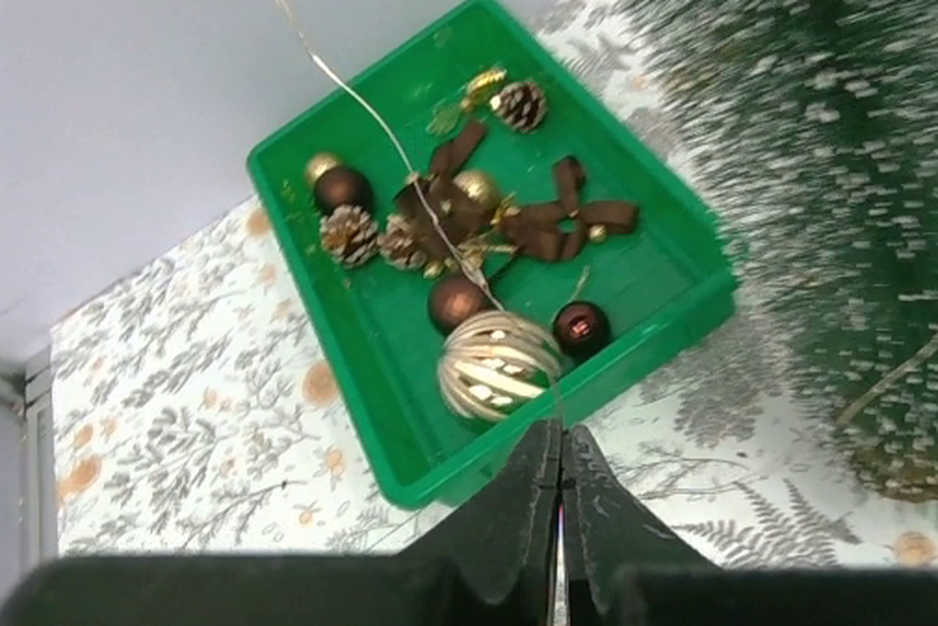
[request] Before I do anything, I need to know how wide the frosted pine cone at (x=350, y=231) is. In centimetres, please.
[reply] 4.4 centimetres, roughly.
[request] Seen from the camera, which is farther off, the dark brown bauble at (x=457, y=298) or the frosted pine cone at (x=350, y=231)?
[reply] The frosted pine cone.
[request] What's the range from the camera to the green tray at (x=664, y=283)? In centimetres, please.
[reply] Its depth is about 47.8 centimetres.
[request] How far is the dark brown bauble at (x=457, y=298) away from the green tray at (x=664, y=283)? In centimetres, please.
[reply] Just about 13.6 centimetres.
